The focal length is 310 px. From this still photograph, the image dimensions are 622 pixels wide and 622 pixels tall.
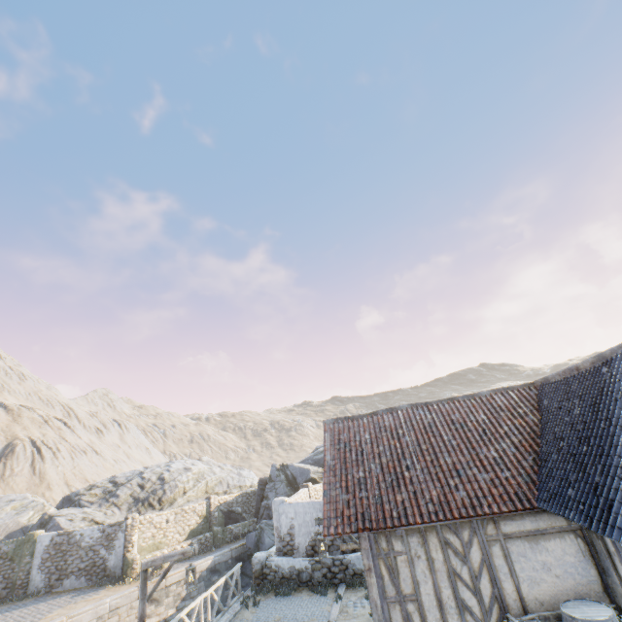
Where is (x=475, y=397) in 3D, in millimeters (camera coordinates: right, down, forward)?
(5971, 3153, 11273)

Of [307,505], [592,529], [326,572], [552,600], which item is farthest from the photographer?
[307,505]

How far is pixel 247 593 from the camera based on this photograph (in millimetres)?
13211

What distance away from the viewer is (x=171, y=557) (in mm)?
8906

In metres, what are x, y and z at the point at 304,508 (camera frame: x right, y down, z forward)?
(-0.30, 9.25, 14.55)

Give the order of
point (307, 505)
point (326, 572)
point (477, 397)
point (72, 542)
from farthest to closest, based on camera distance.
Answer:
point (72, 542)
point (307, 505)
point (326, 572)
point (477, 397)

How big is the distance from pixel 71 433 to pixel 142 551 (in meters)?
54.5

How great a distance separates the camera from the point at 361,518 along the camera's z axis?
836 centimetres

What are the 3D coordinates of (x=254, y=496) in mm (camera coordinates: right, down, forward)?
(-5016, 16334, 27438)

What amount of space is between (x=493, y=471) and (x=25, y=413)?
7647cm

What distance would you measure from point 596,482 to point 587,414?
6.16 feet

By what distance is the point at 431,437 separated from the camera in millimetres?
10125

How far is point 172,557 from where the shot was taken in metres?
8.91

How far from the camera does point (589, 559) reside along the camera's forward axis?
7.08m

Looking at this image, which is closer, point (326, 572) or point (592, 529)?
point (592, 529)

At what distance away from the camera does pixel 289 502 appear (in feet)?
49.0

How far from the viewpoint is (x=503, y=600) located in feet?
23.3

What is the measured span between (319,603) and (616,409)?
1170 cm

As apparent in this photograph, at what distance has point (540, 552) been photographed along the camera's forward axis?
7301mm

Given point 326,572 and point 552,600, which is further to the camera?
point 326,572

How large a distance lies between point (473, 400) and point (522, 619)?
5832mm

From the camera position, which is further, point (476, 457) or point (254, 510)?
point (254, 510)

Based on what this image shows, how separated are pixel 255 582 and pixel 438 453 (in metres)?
10.8
